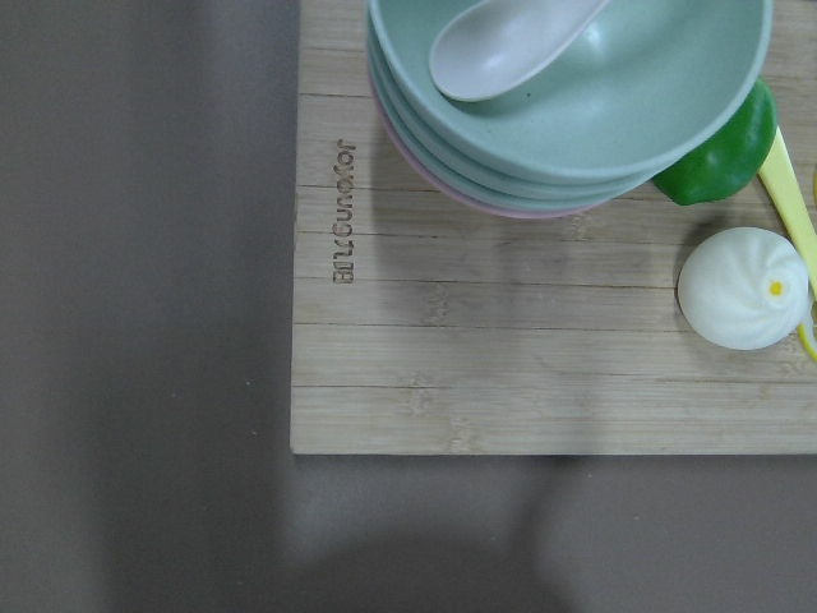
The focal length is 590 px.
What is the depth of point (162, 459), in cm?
29.8
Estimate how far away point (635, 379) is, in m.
0.301
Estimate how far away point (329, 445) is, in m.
0.289
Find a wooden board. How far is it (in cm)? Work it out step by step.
Location: (511, 370)
Endpoints: (295, 227), (780, 227)
Size in pixels = 780 - 295 = 485 px
Real size: about 24.9 cm
Distance from the camera = focal length * real size / size in pixels = 590 * 24.9 / 485 = 30.3 cm
